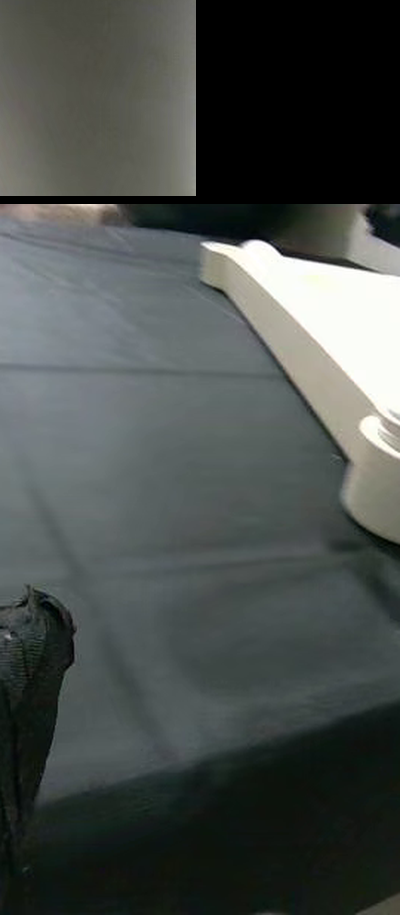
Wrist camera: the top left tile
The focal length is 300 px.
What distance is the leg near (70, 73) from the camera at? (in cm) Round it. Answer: 4 cm
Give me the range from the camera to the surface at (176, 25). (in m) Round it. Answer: 0.04 m
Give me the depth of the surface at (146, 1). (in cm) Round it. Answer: 4 cm
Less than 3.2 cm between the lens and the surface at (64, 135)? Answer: no
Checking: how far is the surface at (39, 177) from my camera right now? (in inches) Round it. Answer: 2 in
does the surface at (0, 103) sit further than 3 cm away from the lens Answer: yes
